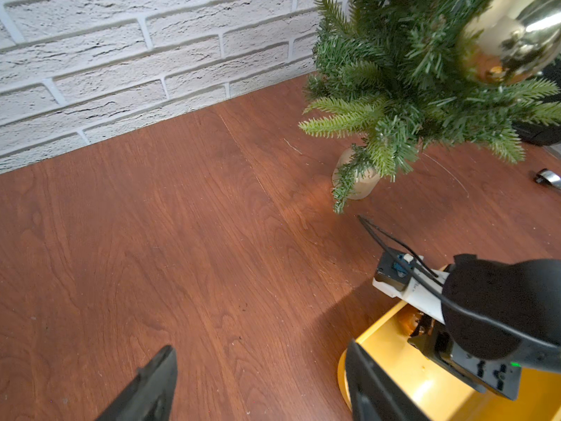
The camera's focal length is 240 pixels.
From the camera, how far is the spot at (x=30, y=102), in inches? Roughly is fine. Write numbers in words.
fourteen inches

Check which of the spot at (x=230, y=53) and the spot at (x=56, y=370) is farther from the camera.
the spot at (x=230, y=53)

Straight-line distance, the spot at (x=516, y=382) to the spot at (x=59, y=320), in inches? Roughly is fine. Write numbers in words.
twenty inches

From where this photo was taken, how far away is the spot at (x=59, y=320), in inches? Roughly is fine. Write numbers in words.
twelve inches

Quick one: depth of the spot at (x=516, y=382), in inches? Roughly is fine. Write numbers in words.
nine inches

